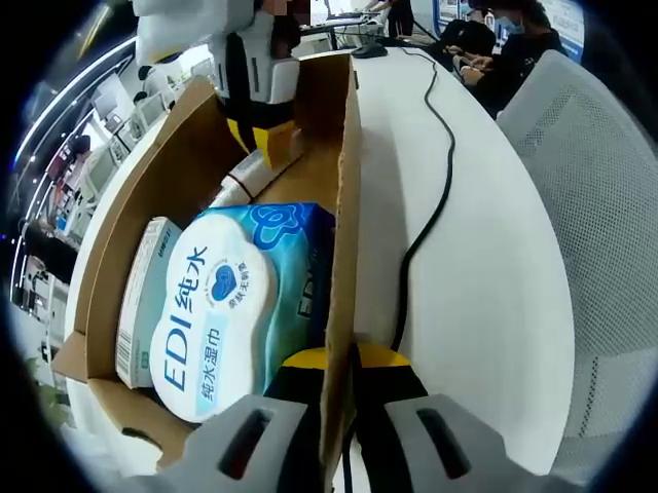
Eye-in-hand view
So how far away from us is the spot at (498, 258) in this picture? Use inches. Number only.
Answer:
5.0
Work out how far the spot at (318, 152) is from the camera's viewpoint. Use inches. Number only.
Answer:
7.7
hey which is further back, the spot at (411, 362) or the spot at (417, 173)
Answer:
spot at (417, 173)
Depth reading at the spot at (207, 384)? Use inches. Number only.
Answer:
2.6
How do the spot at (180, 353) and the spot at (409, 331) compare, which is closer to the camera?
Answer:
spot at (180, 353)
Distance between the spot at (411, 362) and the spot at (180, 353) please
Use inches. Number only.
Answer:
4.9
I want to know how far the spot at (417, 173) is from the spot at (318, 152). Use inches. Number only.
Answer:
3.8
If you stretched a string from the spot at (207, 384) straight to the spot at (498, 258), how long would it be? Use inches. Number only.
Answer:
7.4
